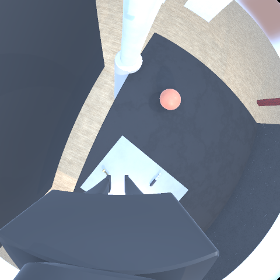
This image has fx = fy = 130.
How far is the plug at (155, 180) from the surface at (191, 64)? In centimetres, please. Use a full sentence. From the plug at (155, 180) to the surface at (191, 64) it is 46.0cm.
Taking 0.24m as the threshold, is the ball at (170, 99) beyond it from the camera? yes
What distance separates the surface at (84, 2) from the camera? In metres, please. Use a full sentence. From where the picture was taken, the surface at (84, 2) is about 0.219m away.
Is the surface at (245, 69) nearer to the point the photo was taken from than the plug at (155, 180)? no
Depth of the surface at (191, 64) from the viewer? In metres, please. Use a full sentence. The range from the camera to the surface at (191, 64) is 0.414m.
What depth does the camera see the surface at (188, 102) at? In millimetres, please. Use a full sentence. The surface at (188, 102) sits 426mm from the camera.
